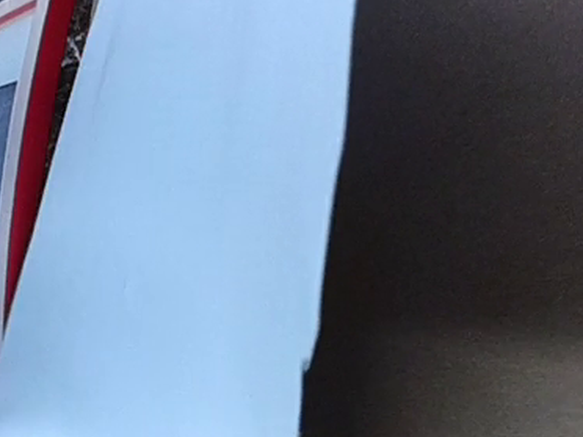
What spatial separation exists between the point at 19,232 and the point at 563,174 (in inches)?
11.31

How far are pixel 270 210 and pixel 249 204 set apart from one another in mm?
11

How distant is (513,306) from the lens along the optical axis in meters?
0.166

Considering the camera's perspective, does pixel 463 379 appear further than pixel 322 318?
No

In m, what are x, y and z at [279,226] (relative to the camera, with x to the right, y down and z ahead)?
(-0.005, 0.003, 0.217)

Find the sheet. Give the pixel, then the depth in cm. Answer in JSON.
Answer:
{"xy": [190, 235], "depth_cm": 23.8}

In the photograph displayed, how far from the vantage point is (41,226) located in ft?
0.969

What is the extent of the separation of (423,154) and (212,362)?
123 mm

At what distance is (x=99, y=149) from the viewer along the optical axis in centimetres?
27.8

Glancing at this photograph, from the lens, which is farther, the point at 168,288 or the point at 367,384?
the point at 168,288

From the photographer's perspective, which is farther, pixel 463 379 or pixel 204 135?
pixel 204 135

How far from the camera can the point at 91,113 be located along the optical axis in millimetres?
286

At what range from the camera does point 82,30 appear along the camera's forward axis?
30.9cm

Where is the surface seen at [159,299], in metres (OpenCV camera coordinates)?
(-0.062, 0.038, 0.243)

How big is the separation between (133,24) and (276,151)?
128 millimetres

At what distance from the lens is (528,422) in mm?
158

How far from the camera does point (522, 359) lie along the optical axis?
0.532ft

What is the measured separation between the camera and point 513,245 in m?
0.169
